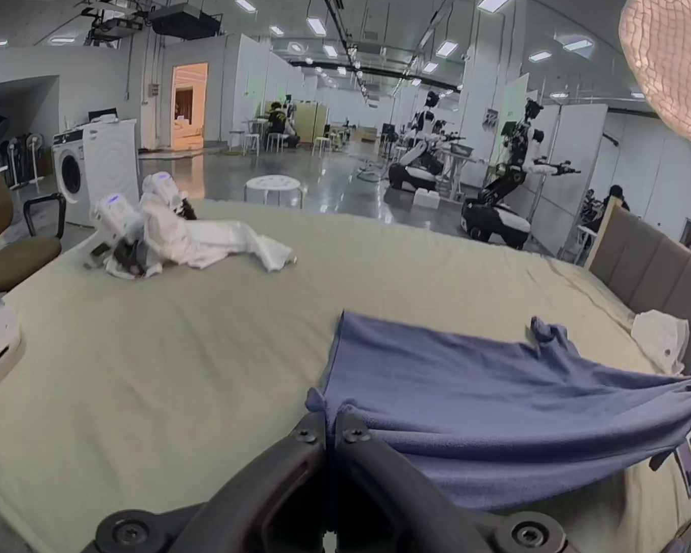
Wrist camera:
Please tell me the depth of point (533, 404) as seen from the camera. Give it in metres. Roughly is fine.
The estimated depth of point (533, 404) from the camera is 0.39 metres.
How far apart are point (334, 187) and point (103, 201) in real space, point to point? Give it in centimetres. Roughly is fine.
The distance of point (334, 187) from point (103, 201) is about 337 centimetres.
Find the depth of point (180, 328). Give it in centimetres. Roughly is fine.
Point (180, 328) lies at roughly 42 centimetres from the camera.
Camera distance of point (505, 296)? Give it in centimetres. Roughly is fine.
The range from the camera to point (505, 296) is 70 centimetres.
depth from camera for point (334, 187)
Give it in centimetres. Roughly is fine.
Point (334, 187) sits 367 centimetres from the camera.
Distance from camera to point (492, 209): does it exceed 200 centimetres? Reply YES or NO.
YES
